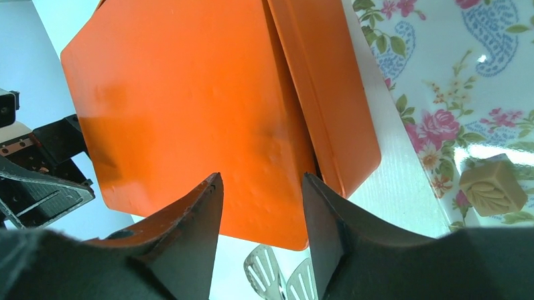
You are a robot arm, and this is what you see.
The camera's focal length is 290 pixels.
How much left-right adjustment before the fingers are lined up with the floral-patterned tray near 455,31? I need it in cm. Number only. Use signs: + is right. 9.3
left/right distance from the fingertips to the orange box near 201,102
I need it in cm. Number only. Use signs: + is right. -4.0
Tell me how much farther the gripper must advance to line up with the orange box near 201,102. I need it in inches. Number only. 2.2
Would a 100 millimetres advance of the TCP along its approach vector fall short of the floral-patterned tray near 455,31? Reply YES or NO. NO.
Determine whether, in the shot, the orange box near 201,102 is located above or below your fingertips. Above.
